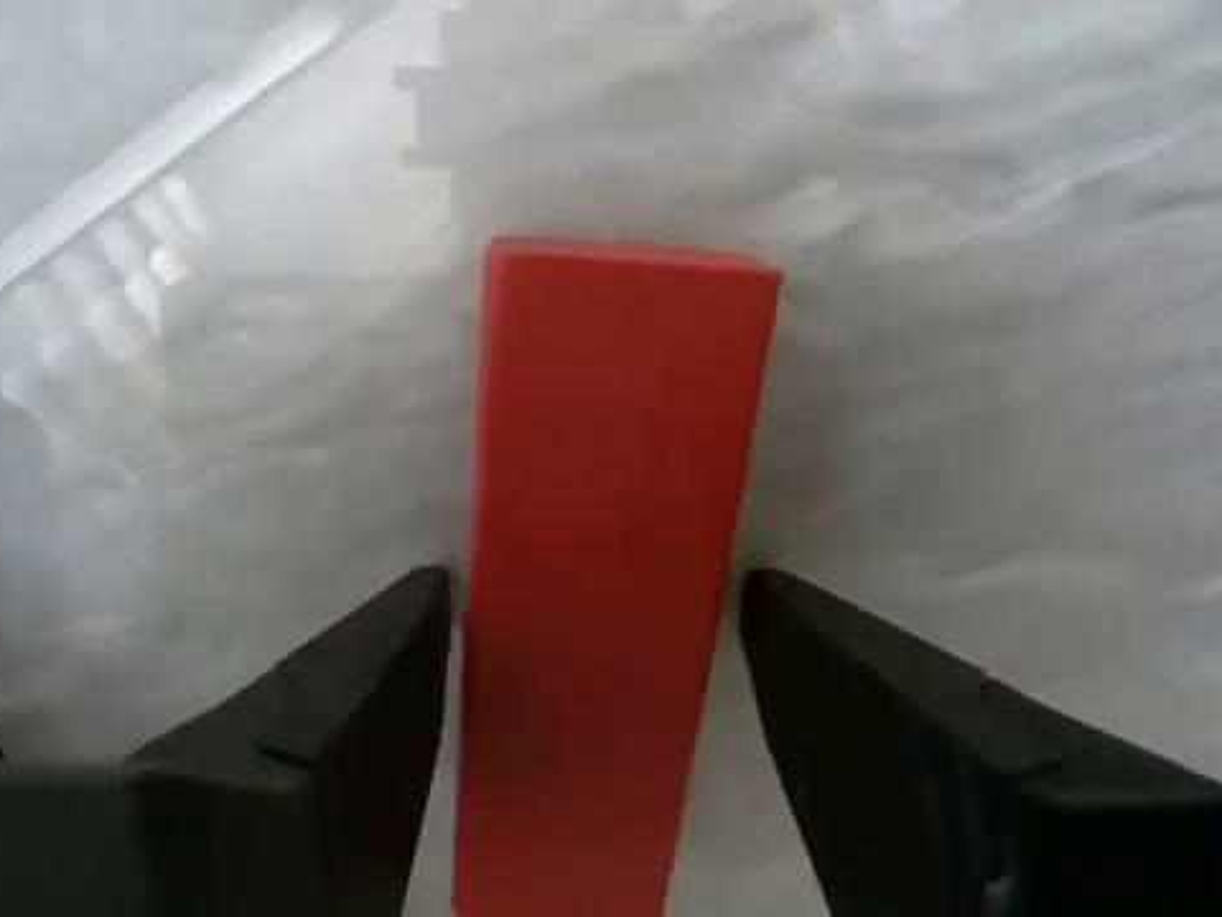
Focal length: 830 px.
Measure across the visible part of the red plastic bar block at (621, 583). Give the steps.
Real span ~ 2.9 cm
Endpoints: (472, 576), (721, 589)
Span in pixels = sqrt((721 - 472)**2 + (589 - 576)**2) = 249 px
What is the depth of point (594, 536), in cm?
9.4
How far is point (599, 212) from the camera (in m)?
0.10
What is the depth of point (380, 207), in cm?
9.9
